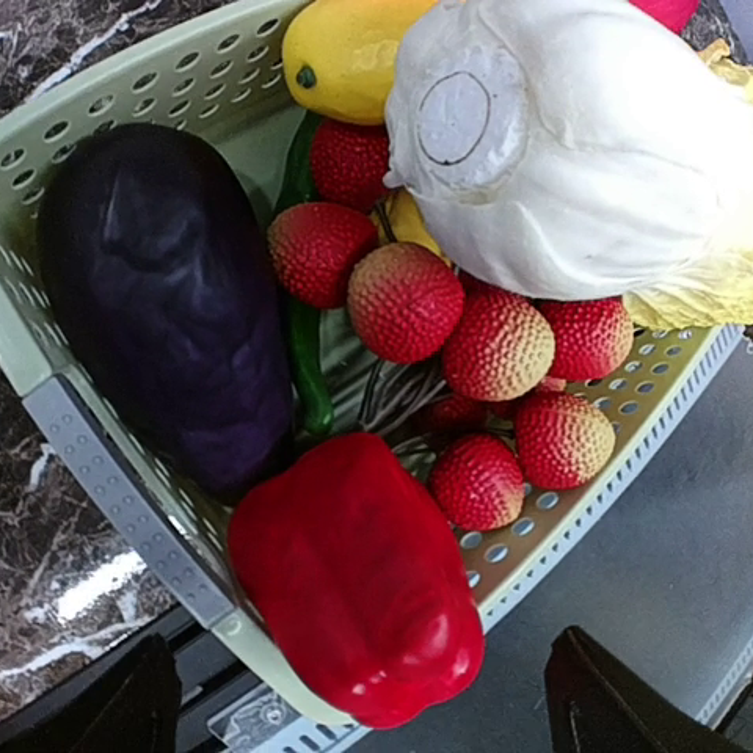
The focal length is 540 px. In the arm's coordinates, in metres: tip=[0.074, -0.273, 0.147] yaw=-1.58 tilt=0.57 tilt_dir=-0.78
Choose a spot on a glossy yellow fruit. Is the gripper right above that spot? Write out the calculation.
Glossy yellow fruit: at (339, 46)
Spot straight below the gripper: (284, 571)
Offset right in the picture ≈ 0.015 m
Offset up in the picture ≈ 0.148 m
Picture right, in the arm's axes = (cos(yaw), sin(yaw)) = (cos(-1.58), sin(-1.58)) = (-0.009, -1.000)
Picture up, in the arm's axes = (-sin(yaw), cos(yaw)) = (1.000, -0.009)
Move = offset right × picture right + offset up × picture up = 0.015 × (-0.009, -1.000) + 0.148 × (1.000, -0.009) = (0.148, -0.016) m
Goal = tip + move = (0.074, -0.273) + (0.148, -0.016) = (0.222, -0.289) m
Distance to move = √(0.148² + (-0.016)²) = 0.149 m
Lined up (within 0.02 m)? 0.149 ≥ 0.02, so no
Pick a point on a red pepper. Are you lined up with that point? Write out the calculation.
Red pepper: at (345, 557)
Spot straight below the gripper: (284, 571)
Offset right in the picture ≈ 0.015 m
Offset up in the picture ≈ 0.005 m
Picture right, in the arm's axes = (cos(yaw), sin(yaw)) = (cos(-1.58), sin(-1.58)) = (-0.009, -1.000)
Picture up, in the arm's axes = (-sin(yaw), cos(yaw)) = (1.000, -0.009)
Move = offset right × picture right + offset up × picture up = 0.015 × (-0.009, -1.000) + 0.005 × (1.000, -0.009) = (0.005, -0.015) m
Goal = tip + move = (0.074, -0.273) + (0.005, -0.015) = (0.079, -0.288) m
Distance to move = √(0.005² + (-0.015)²) = 0.016 m
Lined up (within 0.02 m)? 0.016 < 0.02, so yes
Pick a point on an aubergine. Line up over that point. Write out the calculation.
Aubergine: at (157, 275)
Spot straight below the gripper: (284, 571)
Offset right in the picture ≈ -0.031 m
Offset up in the picture ≈ 0.082 m
Picture right, in the arm's axes = (cos(yaw), sin(yaw)) = (cos(-1.58), sin(-1.58)) = (-0.009, -1.000)
Picture up, in the arm's axes = (-sin(yaw), cos(yaw)) = (1.000, -0.009)
Move = offset right × picture right + offset up × picture up = -0.031 × (-0.009, -1.000) + 0.082 × (1.000, -0.009) = (0.082, 0.030) m
Goal = tip + move = (0.074, -0.273) + (0.082, 0.030) = (0.156, -0.243) m
Distance to move = √(0.082² + 0.030²) = 0.087 m
Lined up already (within 0.02 m)? 0.087 ≥ 0.02, so no
